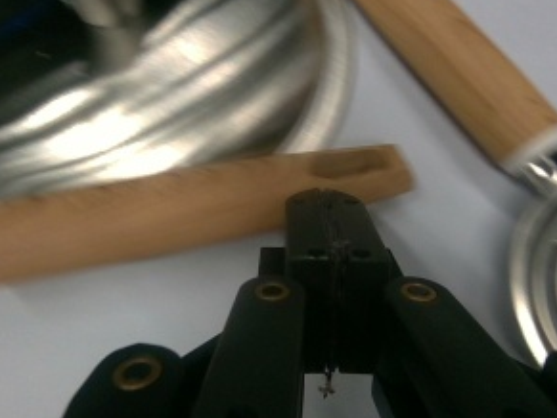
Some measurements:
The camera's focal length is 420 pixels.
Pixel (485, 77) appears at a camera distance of 0.116 meters.
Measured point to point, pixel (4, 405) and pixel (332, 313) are 0.092 meters apart.
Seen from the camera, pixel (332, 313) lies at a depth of 0.076 meters.
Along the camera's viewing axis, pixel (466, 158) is 0.127 meters out.
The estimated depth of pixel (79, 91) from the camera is 0.131 meters.
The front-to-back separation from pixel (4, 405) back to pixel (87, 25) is 0.029 meters.
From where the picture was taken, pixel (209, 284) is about 0.116 meters away.
